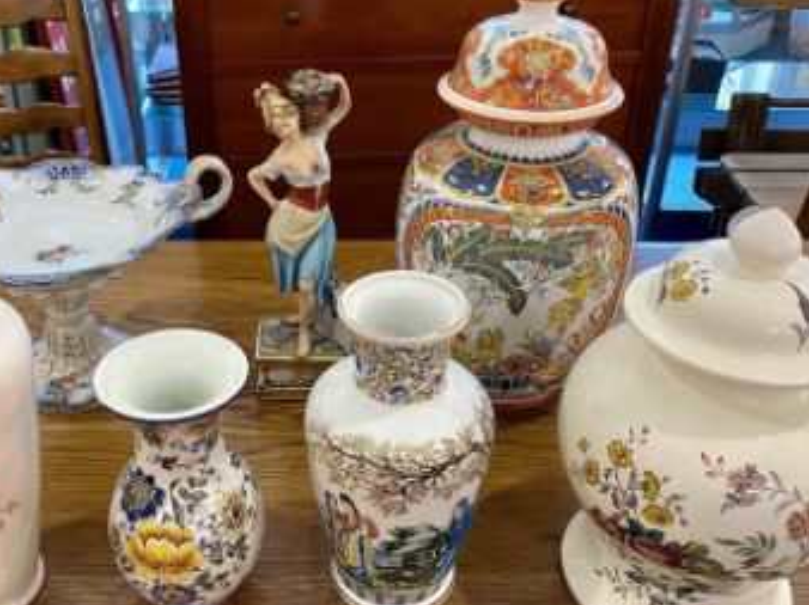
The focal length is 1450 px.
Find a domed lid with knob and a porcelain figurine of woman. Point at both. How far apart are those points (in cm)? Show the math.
Domed lid with knob: pixel (752, 309), depth ≈ 103.0 cm
Porcelain figurine of woman: pixel (305, 190), depth ≈ 129.9 cm
Offset across the image ≈ 34.4 cm
Depth offset = 129.9 − 103.0 = 26.9 cm
Straight-line distance = √(offset across the image² + depth offset²) = √(34.4² + 26.9²) = 43.7 cm
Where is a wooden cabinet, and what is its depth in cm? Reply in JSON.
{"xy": [398, 27], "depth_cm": 225.2}
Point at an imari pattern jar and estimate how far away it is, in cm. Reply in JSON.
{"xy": [522, 197], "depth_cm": 128.5}
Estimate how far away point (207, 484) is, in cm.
112.0
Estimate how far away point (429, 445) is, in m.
1.091
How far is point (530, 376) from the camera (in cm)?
136.7
